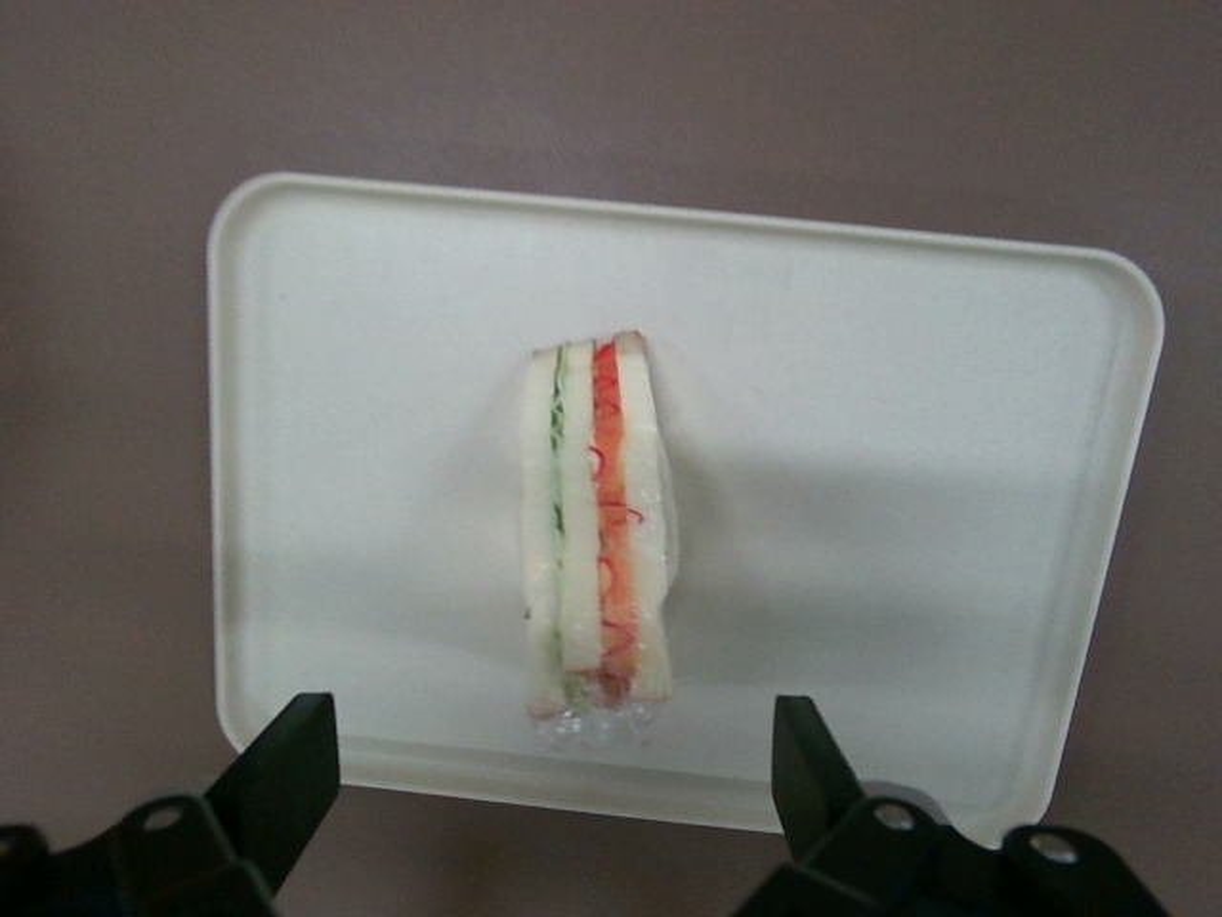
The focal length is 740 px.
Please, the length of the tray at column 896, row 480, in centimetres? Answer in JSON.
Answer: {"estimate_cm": 39.0}
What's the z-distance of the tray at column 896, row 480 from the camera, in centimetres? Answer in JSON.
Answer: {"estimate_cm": 31.4}
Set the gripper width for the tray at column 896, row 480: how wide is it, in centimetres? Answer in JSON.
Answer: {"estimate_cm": 27.3}
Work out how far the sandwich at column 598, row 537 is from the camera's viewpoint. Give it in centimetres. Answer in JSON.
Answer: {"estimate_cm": 25.5}
